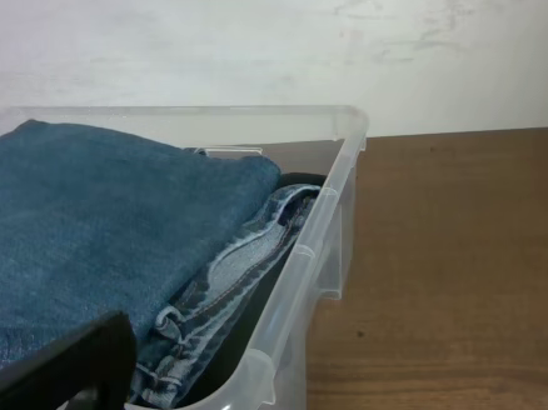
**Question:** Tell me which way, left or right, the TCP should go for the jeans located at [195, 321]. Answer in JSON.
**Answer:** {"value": "left"}

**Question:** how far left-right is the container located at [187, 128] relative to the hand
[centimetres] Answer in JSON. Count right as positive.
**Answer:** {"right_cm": -14.0}

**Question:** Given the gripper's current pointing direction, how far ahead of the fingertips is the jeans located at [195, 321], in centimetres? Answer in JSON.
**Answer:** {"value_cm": 8.4}

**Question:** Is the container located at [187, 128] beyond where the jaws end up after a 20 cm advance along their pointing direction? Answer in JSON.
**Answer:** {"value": true}

